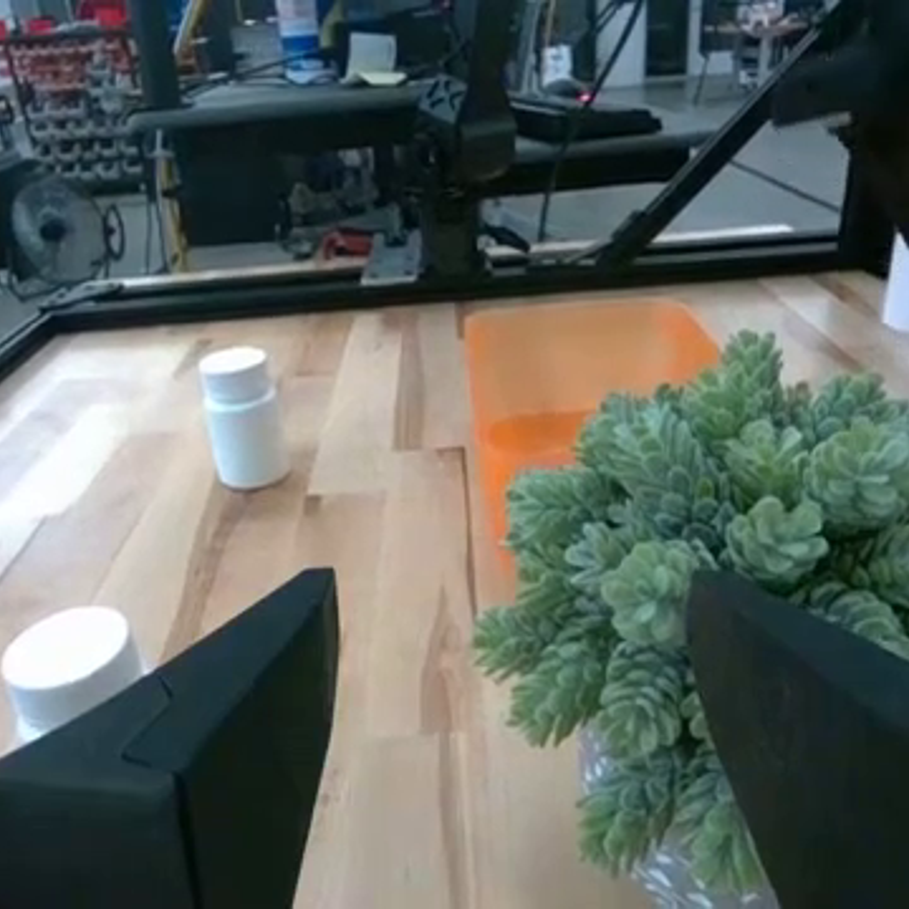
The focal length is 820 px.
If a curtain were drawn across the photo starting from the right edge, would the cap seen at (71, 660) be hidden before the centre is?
no
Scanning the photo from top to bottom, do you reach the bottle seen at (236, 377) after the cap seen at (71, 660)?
no
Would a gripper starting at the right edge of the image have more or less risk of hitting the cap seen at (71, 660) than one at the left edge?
less
